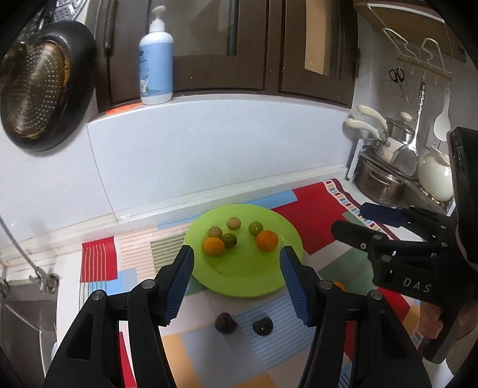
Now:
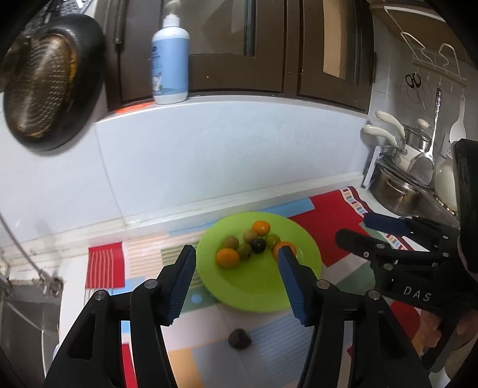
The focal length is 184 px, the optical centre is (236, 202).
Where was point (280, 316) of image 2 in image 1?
[264, 301]
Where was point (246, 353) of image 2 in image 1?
[232, 337]
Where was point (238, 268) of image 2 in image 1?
[223, 257]
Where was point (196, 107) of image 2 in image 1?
[181, 107]
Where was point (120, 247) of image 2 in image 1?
[112, 241]
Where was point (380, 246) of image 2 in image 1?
moved
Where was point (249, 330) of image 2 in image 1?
[235, 314]
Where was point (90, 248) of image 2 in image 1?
[83, 244]
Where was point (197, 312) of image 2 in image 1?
[186, 299]
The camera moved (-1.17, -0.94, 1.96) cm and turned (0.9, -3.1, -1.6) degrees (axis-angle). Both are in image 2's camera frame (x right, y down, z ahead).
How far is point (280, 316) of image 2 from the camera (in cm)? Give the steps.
In image 1: (264, 301)
Lens distortion: too large to triangulate
Depth ≈ 22.7 cm
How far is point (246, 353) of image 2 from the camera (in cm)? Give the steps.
In image 1: (232, 337)
Lens distortion: too large to triangulate
Depth ≈ 18.1 cm
